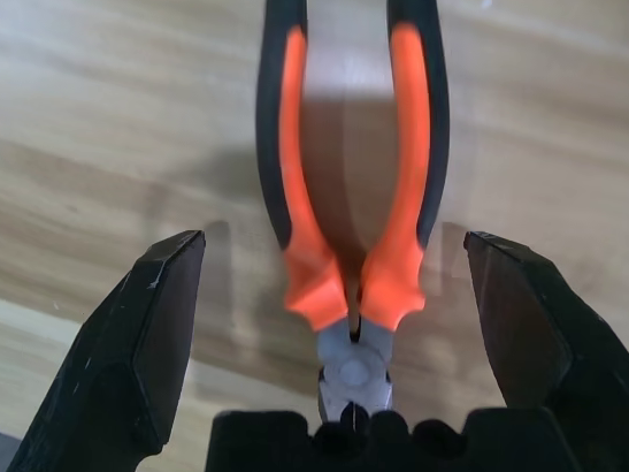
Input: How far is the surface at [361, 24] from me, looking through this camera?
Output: Around 13.7 cm.
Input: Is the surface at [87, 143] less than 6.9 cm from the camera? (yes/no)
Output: No.
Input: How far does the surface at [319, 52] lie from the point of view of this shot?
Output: Around 13.9 cm.
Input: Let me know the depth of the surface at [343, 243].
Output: Around 15.0 cm.
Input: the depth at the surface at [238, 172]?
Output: Around 14.7 cm.
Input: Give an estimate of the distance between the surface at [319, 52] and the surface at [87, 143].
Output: Around 8.2 cm.
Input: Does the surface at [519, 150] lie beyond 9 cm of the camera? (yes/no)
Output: Yes.
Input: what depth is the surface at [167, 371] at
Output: Around 9.3 cm.
